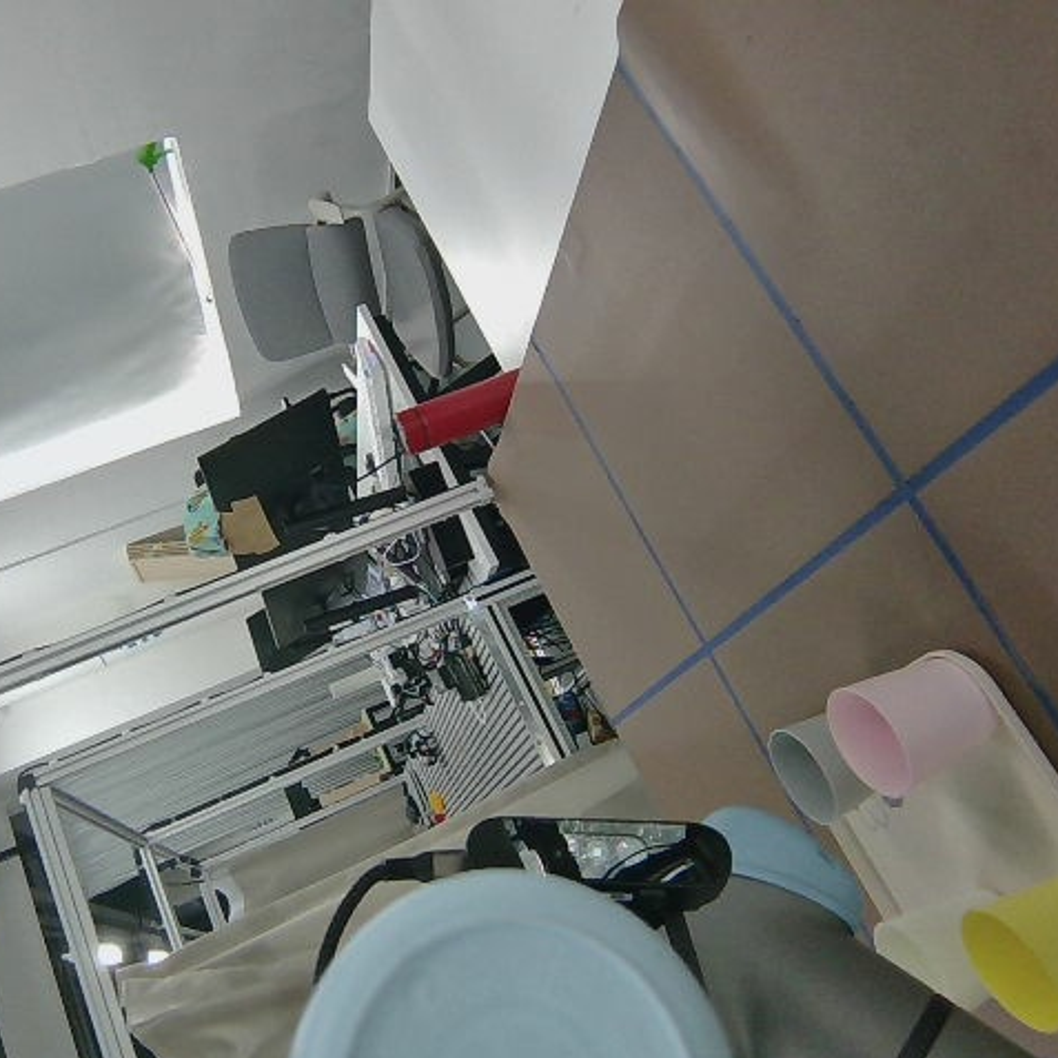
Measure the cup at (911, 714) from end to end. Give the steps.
True size ≈ 9.6 cm
Opposite edges: (846, 758), (970, 676)
Size in pixels = √((970 − 846)² + (758 − 676)²) = 149 px
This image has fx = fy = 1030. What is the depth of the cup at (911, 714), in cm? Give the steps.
Distance = focal length × true size ÷ size in pixels = 1030 × 9.6 ÷ 149 = 66.4 cm
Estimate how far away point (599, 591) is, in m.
1.271
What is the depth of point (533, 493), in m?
1.368
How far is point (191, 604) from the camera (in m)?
1.430
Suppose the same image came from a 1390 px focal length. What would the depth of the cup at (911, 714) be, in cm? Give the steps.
Distance = focal length × true size ÷ size in pixels = 1390 × 9.6 ÷ 149 = 89.6 cm
